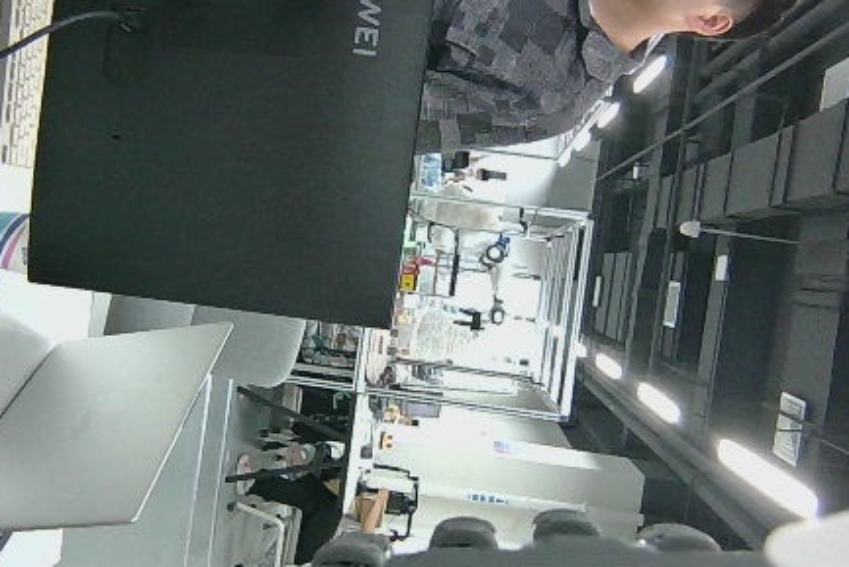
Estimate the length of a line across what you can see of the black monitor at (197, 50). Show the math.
True size ≈ 30.6 cm
Opposite edges: (58, 33), (419, 79)
Size in the image = sqrt((419 - 58)^2 + (79 - 33)^2) = 364 px
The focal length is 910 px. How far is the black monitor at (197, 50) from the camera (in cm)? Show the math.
Distance = focal length * true size / size in the image = 910 * 30.6 / 364 = 76.5 cm
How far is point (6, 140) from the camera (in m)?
0.79
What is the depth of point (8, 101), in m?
0.78
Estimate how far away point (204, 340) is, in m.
0.92
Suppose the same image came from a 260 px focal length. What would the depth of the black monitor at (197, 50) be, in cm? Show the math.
Distance = focal length * true size / size in the image = 260 * 30.6 / 364 = 21.9 cm
